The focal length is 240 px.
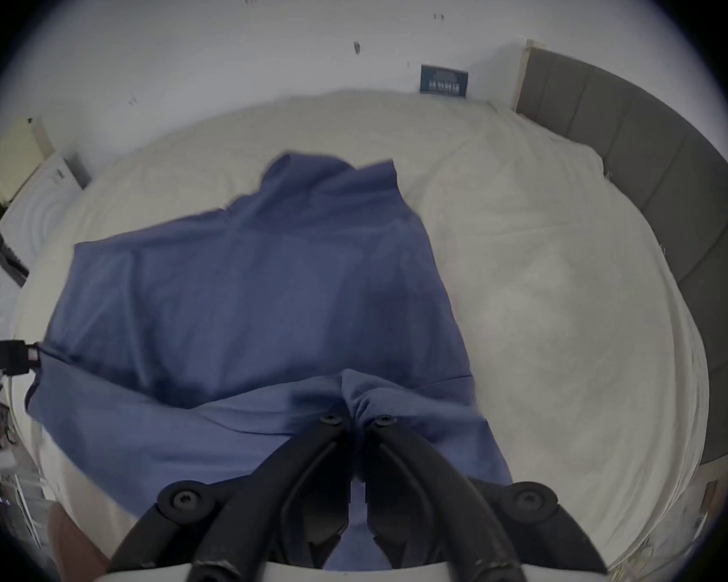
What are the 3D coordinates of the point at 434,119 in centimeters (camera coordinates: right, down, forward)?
(15.0, -36.2, 40.3)

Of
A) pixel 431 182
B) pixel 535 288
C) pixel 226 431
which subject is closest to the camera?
pixel 226 431

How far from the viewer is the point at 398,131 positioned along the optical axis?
1.146ft

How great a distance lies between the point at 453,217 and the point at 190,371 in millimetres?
273

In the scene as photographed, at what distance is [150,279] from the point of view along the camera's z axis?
175mm

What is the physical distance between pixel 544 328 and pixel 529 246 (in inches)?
3.49

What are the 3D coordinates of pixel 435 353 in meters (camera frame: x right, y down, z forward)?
(0.045, 0.039, 0.141)

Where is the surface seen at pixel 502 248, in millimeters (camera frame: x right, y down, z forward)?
(132, -41, 201)

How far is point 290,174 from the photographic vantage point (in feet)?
0.656

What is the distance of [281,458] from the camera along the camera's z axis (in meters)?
0.060

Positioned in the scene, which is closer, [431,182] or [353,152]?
[431,182]

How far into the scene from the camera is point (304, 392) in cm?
12.3

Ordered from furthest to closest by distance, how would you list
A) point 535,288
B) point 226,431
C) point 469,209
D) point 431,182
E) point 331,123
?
point 331,123 → point 431,182 → point 469,209 → point 535,288 → point 226,431

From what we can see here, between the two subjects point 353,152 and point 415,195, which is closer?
point 415,195

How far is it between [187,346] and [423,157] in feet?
1.138

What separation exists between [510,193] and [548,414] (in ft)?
0.821

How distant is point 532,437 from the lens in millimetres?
120

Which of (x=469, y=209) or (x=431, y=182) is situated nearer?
(x=469, y=209)

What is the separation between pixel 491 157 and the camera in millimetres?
303

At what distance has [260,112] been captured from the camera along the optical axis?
0.493 m

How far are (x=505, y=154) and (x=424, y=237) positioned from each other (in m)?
0.295

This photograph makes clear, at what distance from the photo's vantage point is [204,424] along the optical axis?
4.63 inches

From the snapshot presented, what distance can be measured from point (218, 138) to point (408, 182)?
1.488 feet
